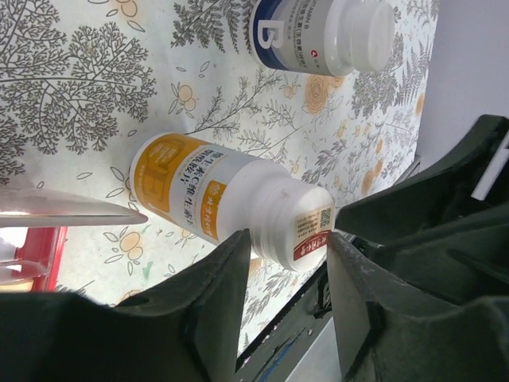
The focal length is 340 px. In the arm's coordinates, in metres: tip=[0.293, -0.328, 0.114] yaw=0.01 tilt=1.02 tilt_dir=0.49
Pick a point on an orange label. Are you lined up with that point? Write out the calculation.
Orange label: at (215, 199)
Where the gripper would land if it went straight down: (286, 237)
Gap right in the picture ≈ -0.007 m
Gap up in the picture ≈ 0.011 m
Picture right, in the arm's axes = (cos(yaw), sin(yaw)) = (cos(0.01), sin(0.01)) = (1.000, 0.010)
Picture up, in the arm's axes = (-sin(yaw), cos(yaw)) = (-0.010, 1.000)
Move = gap right × picture right + gap up × picture up = -0.007 × (1.000, 0.010) + 0.011 × (-0.010, 1.000) = (-0.007, 0.011) m
Goal = tip + move = (0.293, -0.328) + (-0.007, 0.011) = (0.286, -0.317) m
Distance to move = √((-0.007)² + 0.011²) = 0.013 m
Lined up (within 0.02 m)? 0.013 < 0.02, so yes
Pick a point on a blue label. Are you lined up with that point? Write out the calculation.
Blue label: at (323, 36)
Where the gripper would land if it went straight down: (286, 237)
Gap right in the picture ≈ 0.091 m
Gap up in the picture ≈ 0.077 m
Picture right, in the arm's axes = (cos(yaw), sin(yaw)) = (cos(0.01), sin(0.01)) = (1.000, 0.010)
Picture up, in the arm's axes = (-sin(yaw), cos(yaw)) = (-0.010, 1.000)
Move = gap right × picture right + gap up × picture up = 0.091 × (1.000, 0.010) + 0.077 × (-0.010, 1.000) = (0.090, 0.078) m
Goal = tip + move = (0.293, -0.328) + (0.090, 0.078) = (0.383, -0.250) m
Distance to move = √(0.090² + 0.078²) = 0.119 m
Lined up (within 0.02 m)? 0.119 ≥ 0.02, so no
